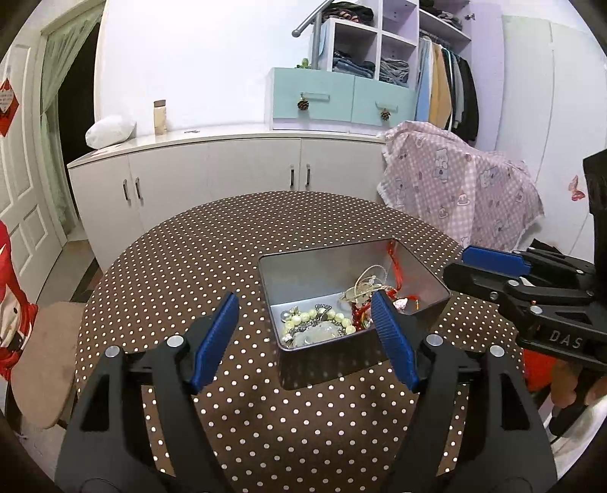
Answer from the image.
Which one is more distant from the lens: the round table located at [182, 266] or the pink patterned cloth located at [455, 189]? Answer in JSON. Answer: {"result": "pink patterned cloth"}
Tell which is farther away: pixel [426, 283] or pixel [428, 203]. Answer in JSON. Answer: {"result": "pixel [428, 203]"}
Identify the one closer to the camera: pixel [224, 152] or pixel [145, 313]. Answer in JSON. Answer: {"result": "pixel [145, 313]"}
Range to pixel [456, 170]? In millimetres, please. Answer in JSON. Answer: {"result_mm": 691}
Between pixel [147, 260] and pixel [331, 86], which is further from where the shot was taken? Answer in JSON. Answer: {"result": "pixel [331, 86]"}
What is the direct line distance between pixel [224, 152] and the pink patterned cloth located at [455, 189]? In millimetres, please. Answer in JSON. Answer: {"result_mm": 885}
